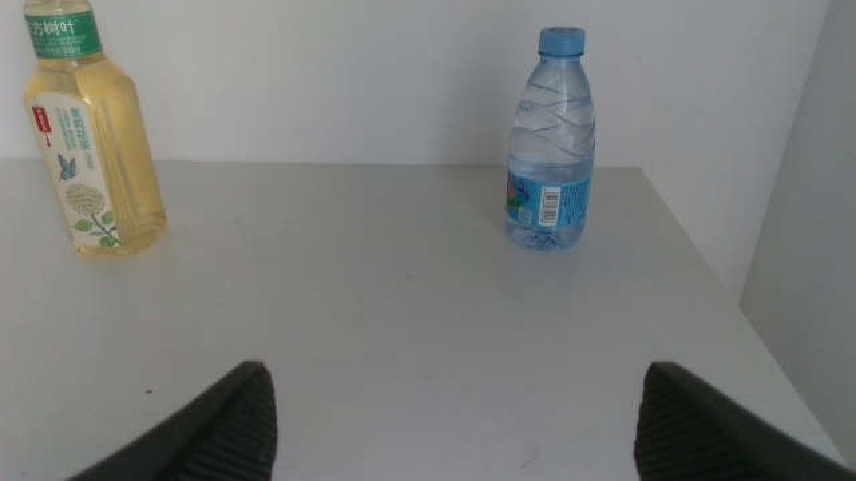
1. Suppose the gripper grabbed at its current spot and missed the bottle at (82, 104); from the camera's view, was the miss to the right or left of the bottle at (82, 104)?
right
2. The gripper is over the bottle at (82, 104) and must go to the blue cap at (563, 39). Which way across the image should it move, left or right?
right
